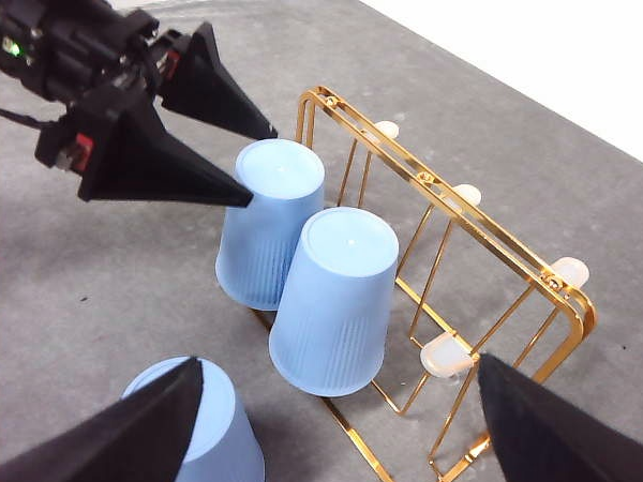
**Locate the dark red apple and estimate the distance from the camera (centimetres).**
not in view

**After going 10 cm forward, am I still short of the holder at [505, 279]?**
yes

